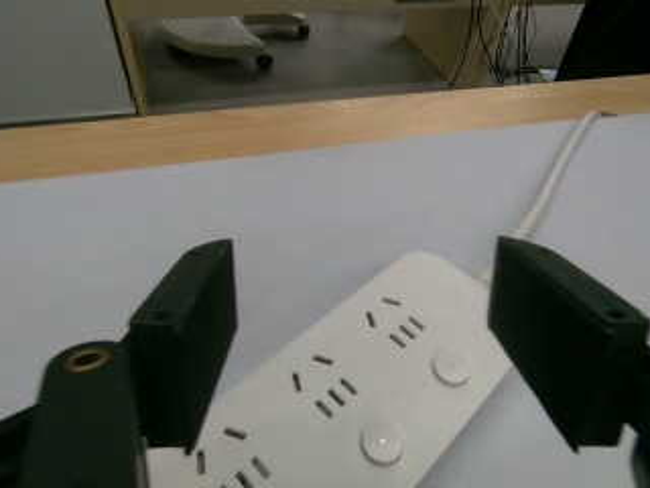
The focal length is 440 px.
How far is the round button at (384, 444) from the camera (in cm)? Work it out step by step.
Actual size ≈ 1.4 cm
Edges: (362, 444), (403, 444)
Size in the image = 403 − 362 = 41 px
Distance from the camera = focal length × actual size / size in the image = 440 × 1.4 / 41 = 15.0 cm
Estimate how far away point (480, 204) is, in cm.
28.8
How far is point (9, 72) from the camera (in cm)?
111.3
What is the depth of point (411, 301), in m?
0.193
